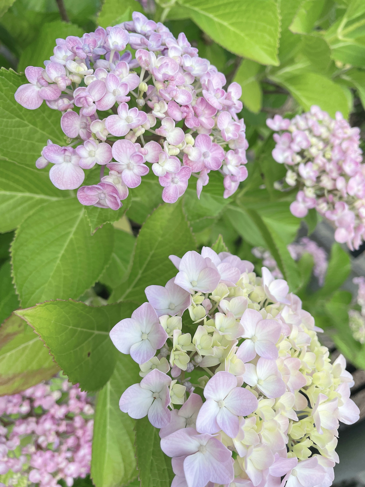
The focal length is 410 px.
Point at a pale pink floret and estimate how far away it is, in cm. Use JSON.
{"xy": [139, 334], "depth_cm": 22.7}
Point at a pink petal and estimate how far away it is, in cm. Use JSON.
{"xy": [136, 401], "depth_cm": 21.5}
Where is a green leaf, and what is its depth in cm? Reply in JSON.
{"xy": [79, 337], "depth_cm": 26.0}
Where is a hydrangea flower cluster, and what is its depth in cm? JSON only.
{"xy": [151, 105], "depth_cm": 23.7}
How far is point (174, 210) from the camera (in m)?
0.293
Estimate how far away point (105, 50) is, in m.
0.241
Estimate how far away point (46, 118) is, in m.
0.270
